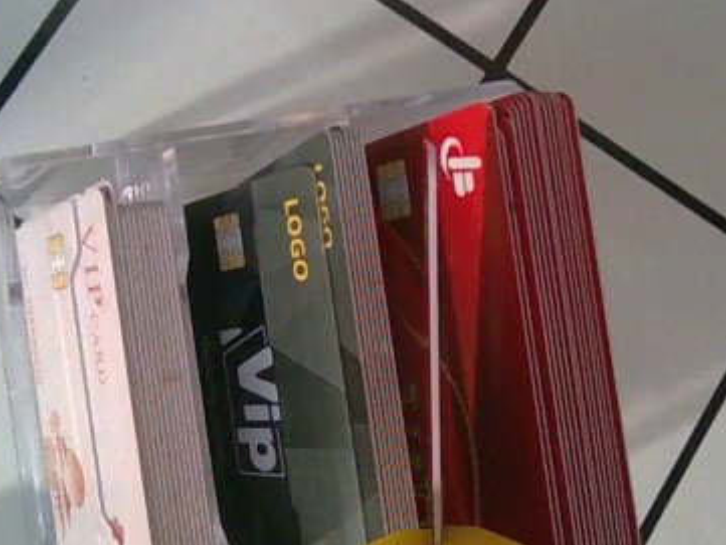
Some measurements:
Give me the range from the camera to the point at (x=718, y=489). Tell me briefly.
The point at (x=718, y=489) sits about 211 millimetres away.
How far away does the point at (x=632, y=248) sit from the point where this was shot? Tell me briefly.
212 millimetres.
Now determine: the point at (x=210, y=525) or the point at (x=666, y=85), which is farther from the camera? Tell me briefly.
The point at (x=666, y=85) is farther.
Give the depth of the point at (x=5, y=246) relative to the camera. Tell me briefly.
Around 195 millimetres.
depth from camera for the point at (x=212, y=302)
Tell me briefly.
It's 168 millimetres away.
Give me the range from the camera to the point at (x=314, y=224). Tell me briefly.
Somewhere near 144 millimetres.
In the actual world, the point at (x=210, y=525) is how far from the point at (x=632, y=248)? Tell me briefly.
I get 131 millimetres.
